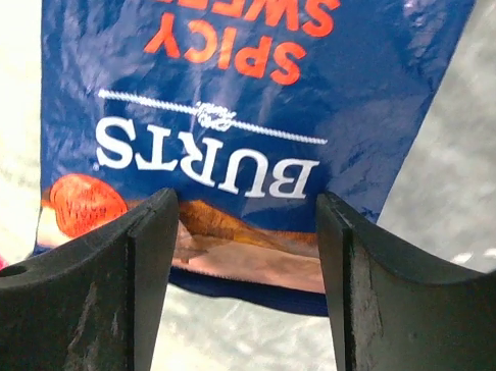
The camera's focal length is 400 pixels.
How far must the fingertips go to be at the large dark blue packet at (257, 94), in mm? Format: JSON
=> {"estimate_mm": 38}
